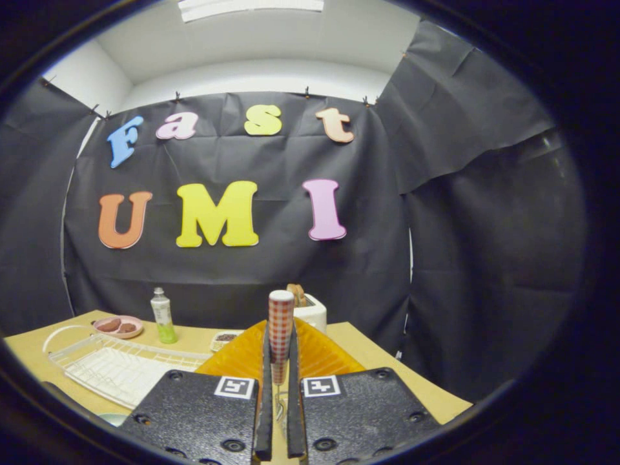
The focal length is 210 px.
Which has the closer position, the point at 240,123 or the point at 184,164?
the point at 184,164

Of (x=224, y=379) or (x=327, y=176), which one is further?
(x=327, y=176)

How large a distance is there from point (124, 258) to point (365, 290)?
1131 mm

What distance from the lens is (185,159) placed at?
2.681ft

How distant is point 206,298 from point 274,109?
3.888 ft

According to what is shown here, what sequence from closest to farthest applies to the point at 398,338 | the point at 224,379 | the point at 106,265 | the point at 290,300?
the point at 224,379, the point at 290,300, the point at 106,265, the point at 398,338

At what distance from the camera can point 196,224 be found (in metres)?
0.80

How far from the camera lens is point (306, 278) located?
0.87m

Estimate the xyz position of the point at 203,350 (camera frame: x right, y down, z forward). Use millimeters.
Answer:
(-310, 417, 475)

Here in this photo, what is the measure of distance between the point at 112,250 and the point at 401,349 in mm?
1592

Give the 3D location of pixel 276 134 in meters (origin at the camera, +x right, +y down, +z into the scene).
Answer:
(-0.160, -0.595, 0.969)

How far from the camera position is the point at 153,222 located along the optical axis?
2.403 feet

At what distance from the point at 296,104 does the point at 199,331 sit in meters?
1.44

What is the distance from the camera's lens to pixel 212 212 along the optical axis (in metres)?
0.82

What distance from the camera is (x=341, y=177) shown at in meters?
0.97

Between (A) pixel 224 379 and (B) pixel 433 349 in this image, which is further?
(B) pixel 433 349

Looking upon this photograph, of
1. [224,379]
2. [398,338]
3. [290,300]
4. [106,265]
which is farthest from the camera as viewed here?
[398,338]

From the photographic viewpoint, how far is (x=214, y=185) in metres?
0.84

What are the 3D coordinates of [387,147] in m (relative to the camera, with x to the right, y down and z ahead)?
(0.460, -0.555, 1.047)

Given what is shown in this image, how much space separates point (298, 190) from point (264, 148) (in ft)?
1.00

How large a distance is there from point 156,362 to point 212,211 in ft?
2.34

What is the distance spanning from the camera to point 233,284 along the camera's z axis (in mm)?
785

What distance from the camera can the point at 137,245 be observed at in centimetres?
68.4
